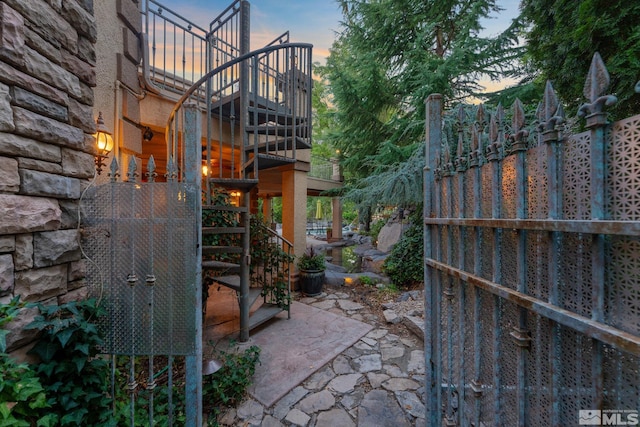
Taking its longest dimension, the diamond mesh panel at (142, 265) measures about 1.01 m.
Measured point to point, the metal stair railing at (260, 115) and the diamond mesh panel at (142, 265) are 2.39 m apart.
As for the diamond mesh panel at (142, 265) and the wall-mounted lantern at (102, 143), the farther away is the wall-mounted lantern.
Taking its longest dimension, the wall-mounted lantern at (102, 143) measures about 0.49 m.
